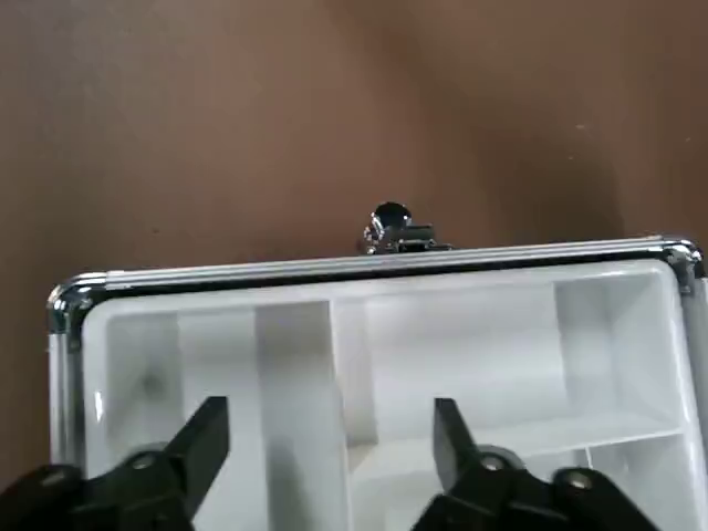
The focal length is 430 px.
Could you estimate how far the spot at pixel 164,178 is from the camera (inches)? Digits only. 10.4
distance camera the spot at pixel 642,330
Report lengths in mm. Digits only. 191
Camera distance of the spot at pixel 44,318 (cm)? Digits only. 24.7
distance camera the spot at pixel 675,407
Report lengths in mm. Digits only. 182
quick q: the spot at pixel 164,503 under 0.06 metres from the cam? No.
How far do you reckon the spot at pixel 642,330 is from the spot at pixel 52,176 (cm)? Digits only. 32.9
